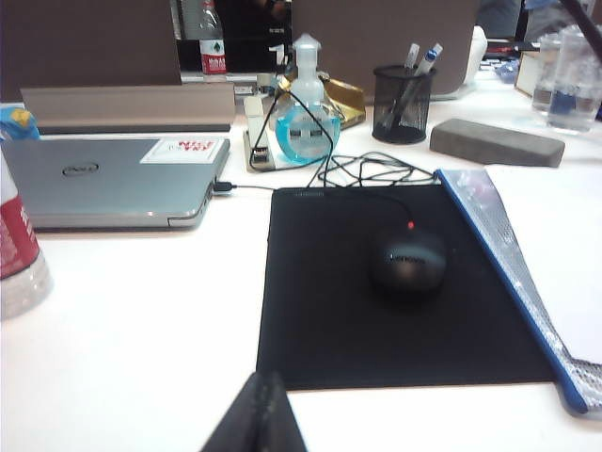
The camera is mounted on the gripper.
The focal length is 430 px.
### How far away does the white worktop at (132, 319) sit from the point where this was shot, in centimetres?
32.3

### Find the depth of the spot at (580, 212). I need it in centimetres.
42.1

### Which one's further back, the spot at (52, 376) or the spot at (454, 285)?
spot at (454, 285)

